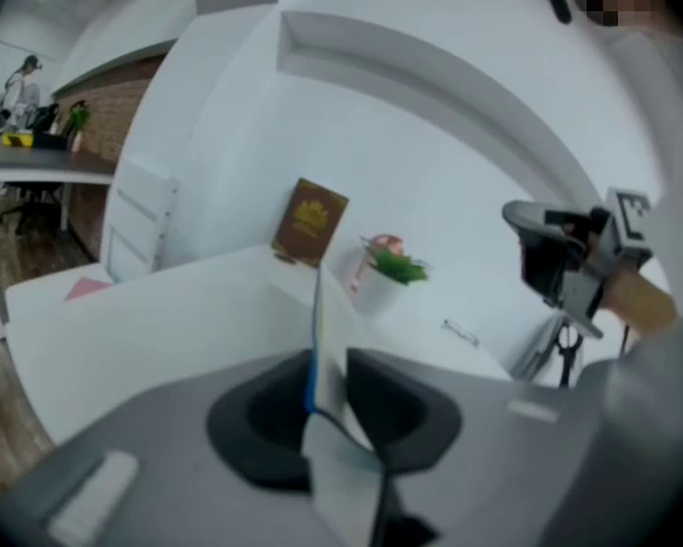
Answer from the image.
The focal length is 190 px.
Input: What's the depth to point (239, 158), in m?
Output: Maybe 0.504 meters.
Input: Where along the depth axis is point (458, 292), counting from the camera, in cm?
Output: I'd say 59.3 centimeters.
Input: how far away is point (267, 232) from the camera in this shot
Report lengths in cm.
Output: I'd estimate 56.4 centimeters.
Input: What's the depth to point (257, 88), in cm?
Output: 40.3 centimeters, roughly.
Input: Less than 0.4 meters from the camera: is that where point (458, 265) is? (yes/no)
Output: No
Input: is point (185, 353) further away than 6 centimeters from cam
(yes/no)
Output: Yes
